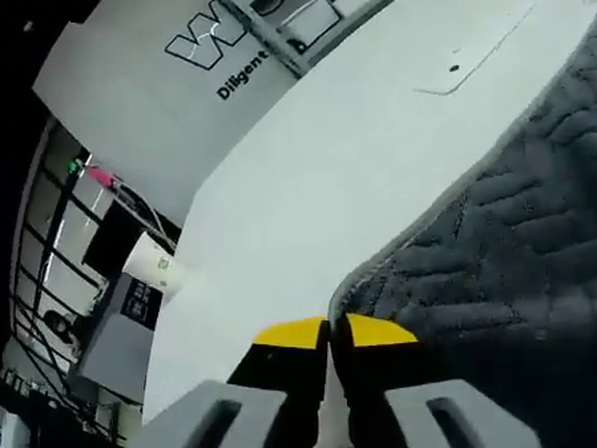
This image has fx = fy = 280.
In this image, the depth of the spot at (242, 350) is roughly one hundred eighty-three millimetres.
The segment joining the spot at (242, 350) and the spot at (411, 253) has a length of one hundred thirty-five millimetres.
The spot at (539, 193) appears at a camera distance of seventy-nine millimetres.
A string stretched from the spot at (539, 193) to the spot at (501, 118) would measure sixty-nine millimetres.
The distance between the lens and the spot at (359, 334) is eighty-five millimetres.
